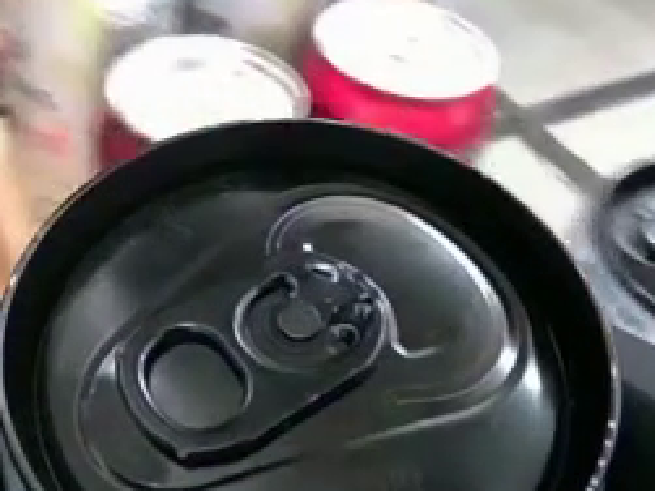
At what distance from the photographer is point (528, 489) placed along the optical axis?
0.252 ft

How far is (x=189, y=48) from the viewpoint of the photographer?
25.2 cm

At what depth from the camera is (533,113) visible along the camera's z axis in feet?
6.661

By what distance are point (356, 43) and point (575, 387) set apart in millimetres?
195

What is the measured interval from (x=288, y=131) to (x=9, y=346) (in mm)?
37

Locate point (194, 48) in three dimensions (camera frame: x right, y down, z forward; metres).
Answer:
(-0.041, -0.060, 0.252)

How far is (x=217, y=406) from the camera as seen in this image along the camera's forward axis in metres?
0.077

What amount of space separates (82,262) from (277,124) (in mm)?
26

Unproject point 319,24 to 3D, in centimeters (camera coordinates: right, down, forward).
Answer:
(-0.3, -7.1, 27.2)

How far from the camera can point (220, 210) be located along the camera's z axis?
0.090 meters

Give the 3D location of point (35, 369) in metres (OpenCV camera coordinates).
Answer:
(-0.028, 0.012, 0.080)

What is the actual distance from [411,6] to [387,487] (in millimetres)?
234

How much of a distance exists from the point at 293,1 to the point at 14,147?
0.424ft

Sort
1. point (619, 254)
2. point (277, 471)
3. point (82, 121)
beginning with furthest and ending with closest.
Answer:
point (82, 121) > point (619, 254) > point (277, 471)

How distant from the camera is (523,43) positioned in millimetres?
2248

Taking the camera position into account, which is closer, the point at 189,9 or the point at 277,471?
the point at 277,471

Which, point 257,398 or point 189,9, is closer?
point 257,398

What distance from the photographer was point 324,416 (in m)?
0.077

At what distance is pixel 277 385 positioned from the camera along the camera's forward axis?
7.8 cm

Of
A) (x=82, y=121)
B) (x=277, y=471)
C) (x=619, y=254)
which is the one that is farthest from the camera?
(x=82, y=121)

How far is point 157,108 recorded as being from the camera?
9.07 inches

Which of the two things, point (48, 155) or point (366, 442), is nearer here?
point (366, 442)

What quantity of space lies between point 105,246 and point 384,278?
29 mm
